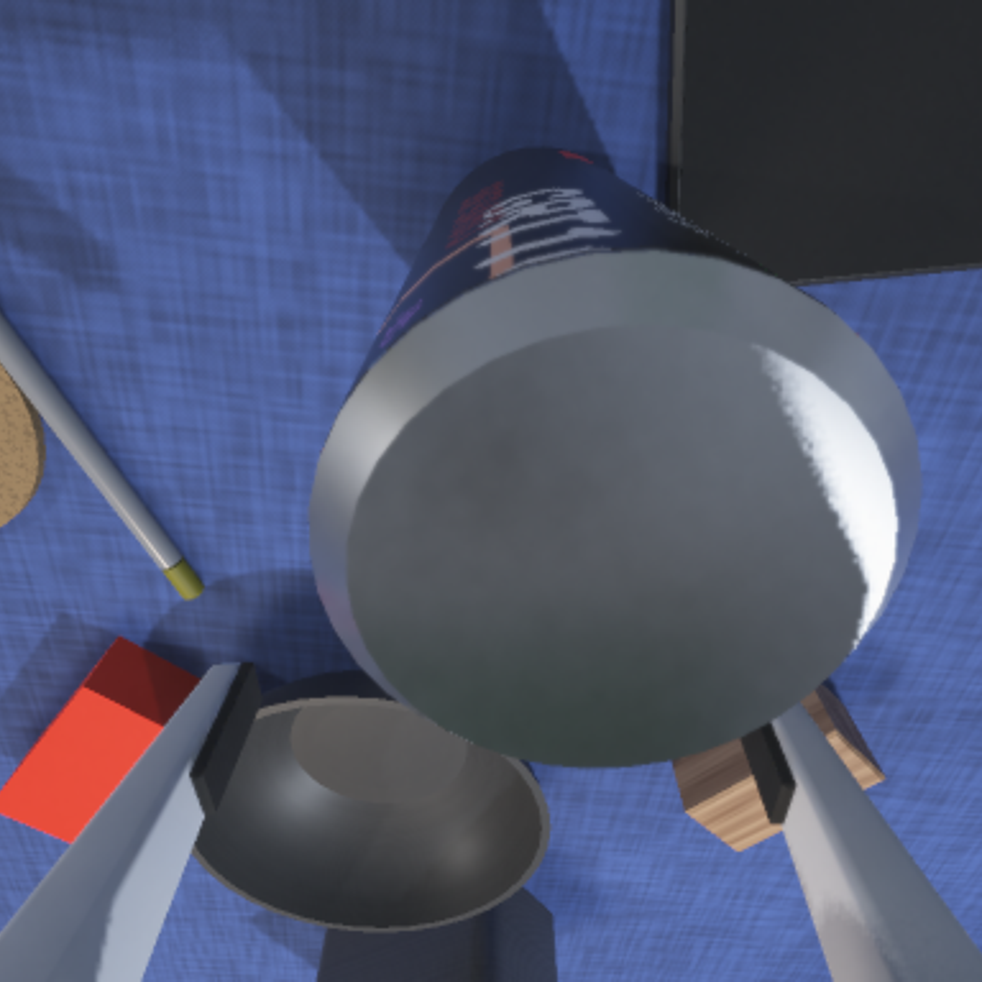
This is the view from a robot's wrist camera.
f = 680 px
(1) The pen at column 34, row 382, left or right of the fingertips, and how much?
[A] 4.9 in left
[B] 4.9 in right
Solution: A
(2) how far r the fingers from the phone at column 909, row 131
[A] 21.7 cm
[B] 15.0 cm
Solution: B
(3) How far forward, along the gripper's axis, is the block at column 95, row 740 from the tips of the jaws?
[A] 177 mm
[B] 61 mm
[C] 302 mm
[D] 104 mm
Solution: B
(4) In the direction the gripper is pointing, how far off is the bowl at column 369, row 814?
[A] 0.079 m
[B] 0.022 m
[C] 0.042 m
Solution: A
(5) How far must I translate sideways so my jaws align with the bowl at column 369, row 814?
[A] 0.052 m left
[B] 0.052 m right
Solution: A
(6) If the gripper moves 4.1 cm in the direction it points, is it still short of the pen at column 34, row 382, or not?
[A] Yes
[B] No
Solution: A
